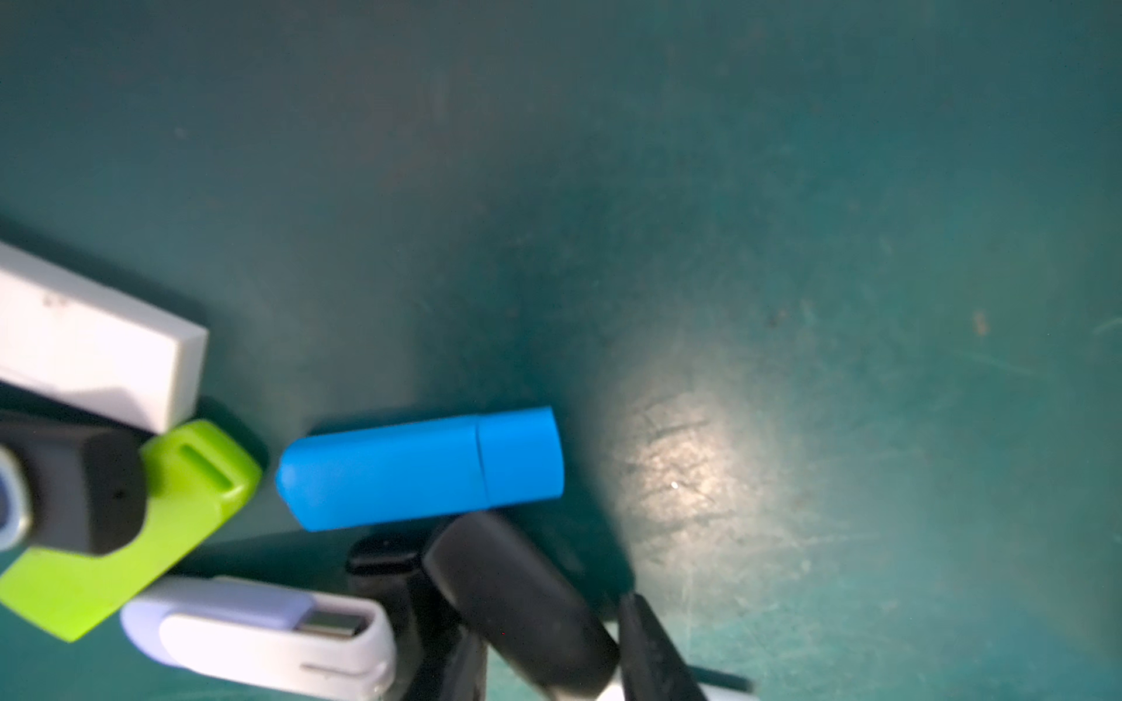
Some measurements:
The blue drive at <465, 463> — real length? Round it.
~5 cm.
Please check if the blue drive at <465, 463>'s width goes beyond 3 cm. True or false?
False.
